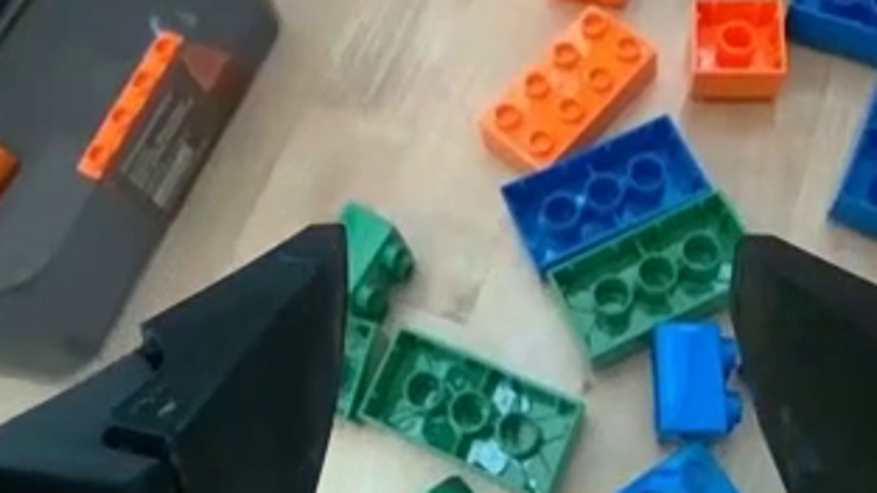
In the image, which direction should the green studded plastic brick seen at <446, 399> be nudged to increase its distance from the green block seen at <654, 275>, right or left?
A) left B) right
A
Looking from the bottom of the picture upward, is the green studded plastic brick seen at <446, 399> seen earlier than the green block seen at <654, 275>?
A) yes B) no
A
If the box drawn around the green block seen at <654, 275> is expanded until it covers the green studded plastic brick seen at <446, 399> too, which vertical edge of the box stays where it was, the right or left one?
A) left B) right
B
